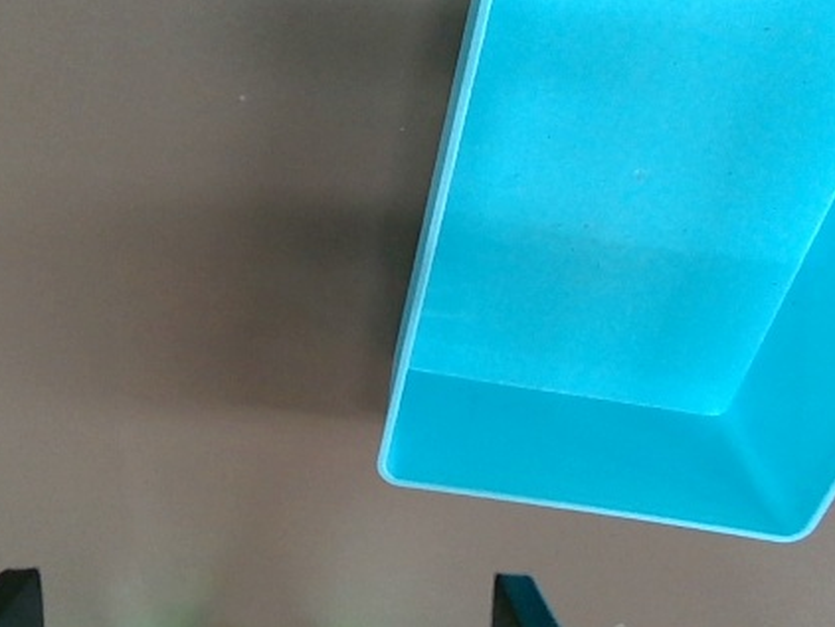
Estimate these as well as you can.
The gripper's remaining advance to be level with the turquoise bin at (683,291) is 295 mm.
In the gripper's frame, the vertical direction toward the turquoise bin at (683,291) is up.
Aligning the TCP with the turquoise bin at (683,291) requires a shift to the right.
